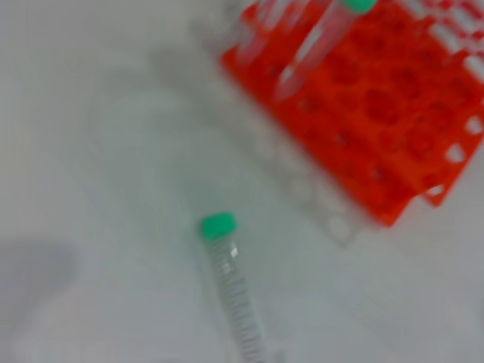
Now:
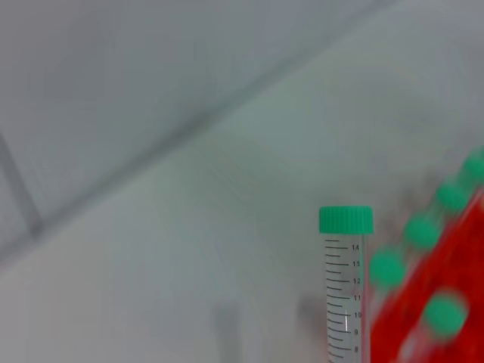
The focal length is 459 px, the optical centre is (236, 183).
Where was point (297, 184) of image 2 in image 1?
out of view
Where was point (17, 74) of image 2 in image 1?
out of view
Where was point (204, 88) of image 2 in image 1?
out of view
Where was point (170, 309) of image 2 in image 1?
[35, 28]
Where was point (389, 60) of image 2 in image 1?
out of view
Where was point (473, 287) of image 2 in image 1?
[365, 39]
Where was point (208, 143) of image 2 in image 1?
out of view
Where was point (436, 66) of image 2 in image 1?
out of view
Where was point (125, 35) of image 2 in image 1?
out of view
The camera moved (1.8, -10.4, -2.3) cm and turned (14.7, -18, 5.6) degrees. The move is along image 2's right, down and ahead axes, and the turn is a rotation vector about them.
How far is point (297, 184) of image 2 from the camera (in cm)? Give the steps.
Match in image 1: out of view, so can't triangulate
Estimated depth ≈ 42.3 cm
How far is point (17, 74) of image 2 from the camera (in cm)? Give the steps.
Match in image 1: out of view, so can't triangulate
Estimated depth ≈ 30.8 cm
